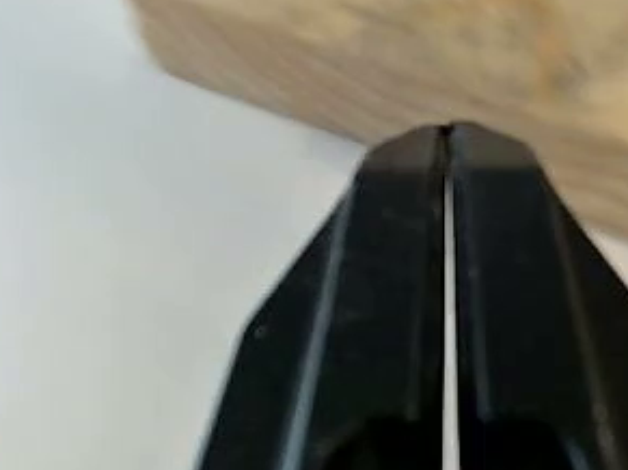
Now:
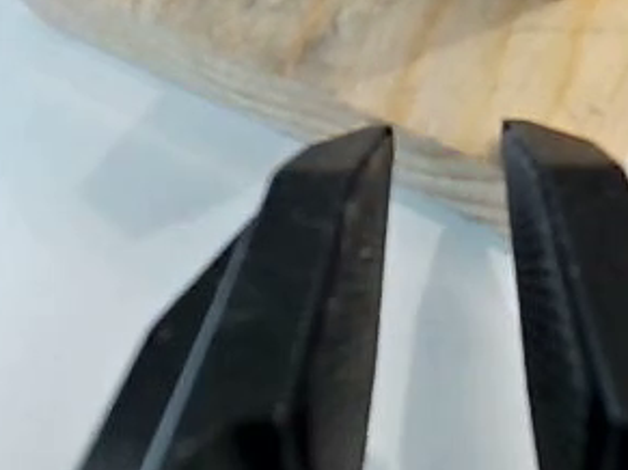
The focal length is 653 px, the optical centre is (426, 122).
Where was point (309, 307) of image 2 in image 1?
on the gripper
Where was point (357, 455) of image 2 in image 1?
on the gripper
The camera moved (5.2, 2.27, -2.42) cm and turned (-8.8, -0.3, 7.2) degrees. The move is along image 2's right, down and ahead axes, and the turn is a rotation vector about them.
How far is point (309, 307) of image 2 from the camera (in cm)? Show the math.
Match in image 1: it moves with the camera, so can't triangulate
Estimated depth ≈ 6.2 cm
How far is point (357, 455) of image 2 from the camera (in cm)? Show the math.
Match in image 1: it moves with the camera, so can't triangulate
Estimated depth ≈ 7.3 cm
